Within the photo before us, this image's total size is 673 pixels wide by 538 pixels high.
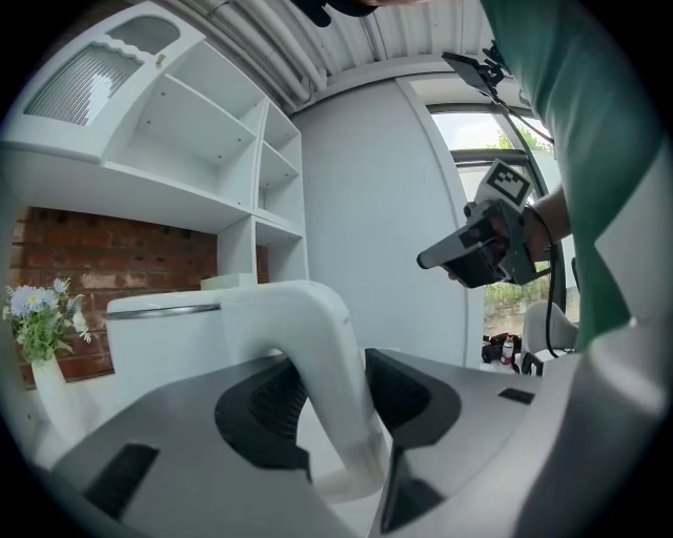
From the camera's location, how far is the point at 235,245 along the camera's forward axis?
1.553 ft

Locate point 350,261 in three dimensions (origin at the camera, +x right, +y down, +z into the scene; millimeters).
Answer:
(91, -57, 961)

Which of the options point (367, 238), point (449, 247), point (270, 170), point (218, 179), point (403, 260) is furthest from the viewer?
point (367, 238)

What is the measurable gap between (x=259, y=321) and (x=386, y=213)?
3.094ft

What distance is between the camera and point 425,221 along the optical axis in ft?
2.647

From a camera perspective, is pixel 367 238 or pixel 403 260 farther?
pixel 367 238

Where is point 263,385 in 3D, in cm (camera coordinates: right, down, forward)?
(-3.4, 5.4, 6.1)

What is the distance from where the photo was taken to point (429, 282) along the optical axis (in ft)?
2.607

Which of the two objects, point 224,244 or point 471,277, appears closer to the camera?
point 471,277

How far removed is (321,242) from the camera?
1.041 m

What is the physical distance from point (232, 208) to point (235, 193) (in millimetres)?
143

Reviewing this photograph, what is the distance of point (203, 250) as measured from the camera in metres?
0.543

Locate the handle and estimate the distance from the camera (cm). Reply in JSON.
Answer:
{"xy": [317, 358], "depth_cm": 8.3}

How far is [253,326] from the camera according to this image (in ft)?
0.304

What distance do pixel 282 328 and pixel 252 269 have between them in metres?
0.404

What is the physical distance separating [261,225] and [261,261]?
1.259 feet

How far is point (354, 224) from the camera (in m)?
0.956

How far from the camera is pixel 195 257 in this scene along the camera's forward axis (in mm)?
507
